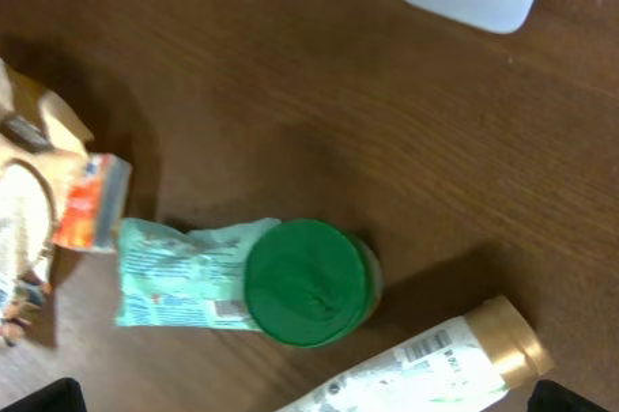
### How broad is the ribbed green lid at pixel (308, 284), in cm? Leave out the unit.
6.7

